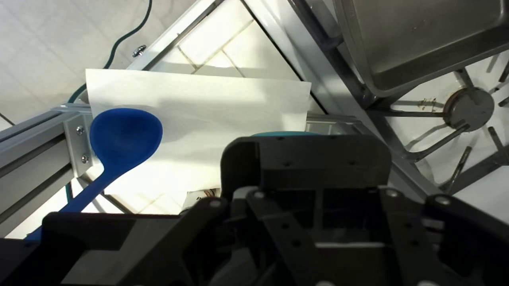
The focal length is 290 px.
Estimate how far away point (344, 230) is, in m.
0.143
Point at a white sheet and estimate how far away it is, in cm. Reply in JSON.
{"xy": [212, 109], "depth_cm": 38.9}
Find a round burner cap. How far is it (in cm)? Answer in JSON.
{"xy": [469, 107], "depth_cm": 45.4}
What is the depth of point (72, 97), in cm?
52.2
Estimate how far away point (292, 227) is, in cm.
9.6
